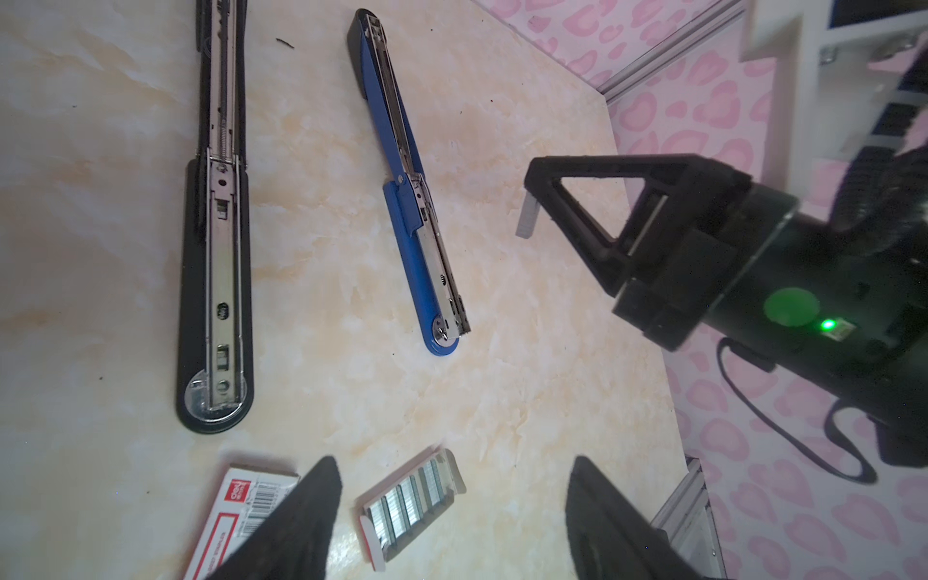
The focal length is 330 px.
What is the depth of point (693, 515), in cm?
56.3
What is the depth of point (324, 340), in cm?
23.4
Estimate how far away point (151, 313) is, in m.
0.179
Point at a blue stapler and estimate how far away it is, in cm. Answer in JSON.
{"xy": [440, 307], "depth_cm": 27.8}
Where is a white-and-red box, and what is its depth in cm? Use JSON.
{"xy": [253, 490], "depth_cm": 18.3}
